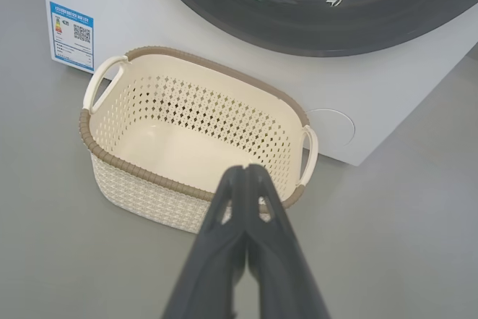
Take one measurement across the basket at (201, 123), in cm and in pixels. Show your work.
Physical size ~ 23.1 cm
Endpoints: (165, 224), (222, 67)
Size in pixels = sqrt((222 - 165)**2 + (224 - 67)**2) = 167 px
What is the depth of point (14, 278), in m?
0.369
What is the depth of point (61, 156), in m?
0.484
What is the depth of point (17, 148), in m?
0.468
